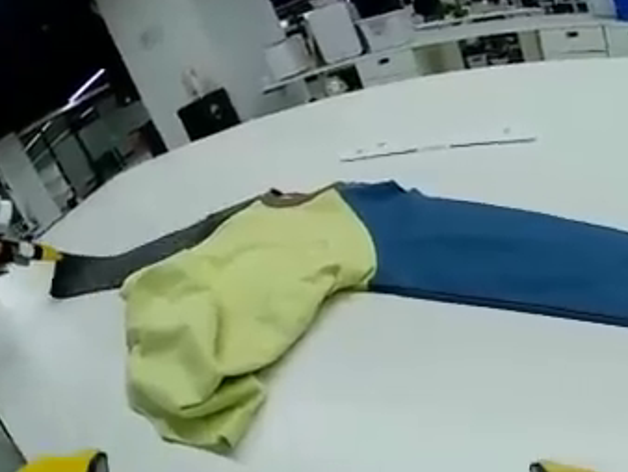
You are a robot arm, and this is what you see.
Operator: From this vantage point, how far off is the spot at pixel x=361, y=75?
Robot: 2300 mm
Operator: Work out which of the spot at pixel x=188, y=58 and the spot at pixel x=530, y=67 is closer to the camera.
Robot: The spot at pixel x=530, y=67
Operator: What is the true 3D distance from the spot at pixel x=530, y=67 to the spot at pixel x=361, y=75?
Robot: 1624 mm
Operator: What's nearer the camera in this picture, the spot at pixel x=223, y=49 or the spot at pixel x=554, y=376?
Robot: The spot at pixel x=554, y=376
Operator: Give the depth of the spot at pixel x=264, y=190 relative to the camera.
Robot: 623 mm
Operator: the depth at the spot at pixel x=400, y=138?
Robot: 606 mm
